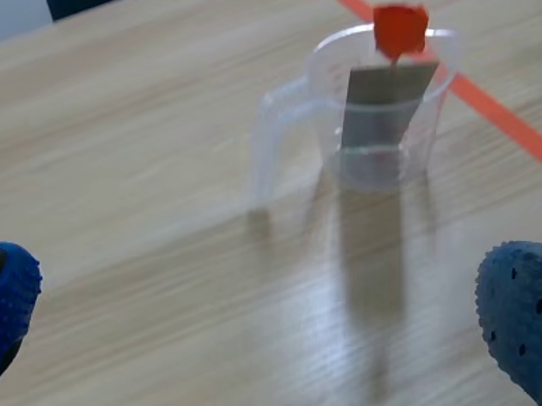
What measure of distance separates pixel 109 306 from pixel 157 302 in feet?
0.107

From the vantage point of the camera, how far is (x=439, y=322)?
32.6cm

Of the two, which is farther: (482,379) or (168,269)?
(168,269)

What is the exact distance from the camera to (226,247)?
38.0 cm

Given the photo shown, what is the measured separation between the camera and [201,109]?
494 millimetres

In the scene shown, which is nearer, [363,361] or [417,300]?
[363,361]

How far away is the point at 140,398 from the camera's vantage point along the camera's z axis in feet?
1.007

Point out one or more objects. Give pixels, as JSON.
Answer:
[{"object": "clear beaker", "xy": [380, 109]}]

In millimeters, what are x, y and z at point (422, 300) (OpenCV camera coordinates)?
(90, 59, 337)

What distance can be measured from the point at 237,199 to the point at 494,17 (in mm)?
310

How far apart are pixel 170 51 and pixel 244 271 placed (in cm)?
29.6

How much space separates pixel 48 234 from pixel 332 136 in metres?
0.221

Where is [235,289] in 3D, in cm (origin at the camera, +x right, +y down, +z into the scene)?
(-2.3, 5.6, 35.5)

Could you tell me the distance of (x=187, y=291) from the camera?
1.171 ft

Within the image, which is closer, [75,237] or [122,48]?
[75,237]

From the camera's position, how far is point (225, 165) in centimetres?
43.9

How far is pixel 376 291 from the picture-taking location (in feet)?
1.130

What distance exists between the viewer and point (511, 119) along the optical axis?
442 mm
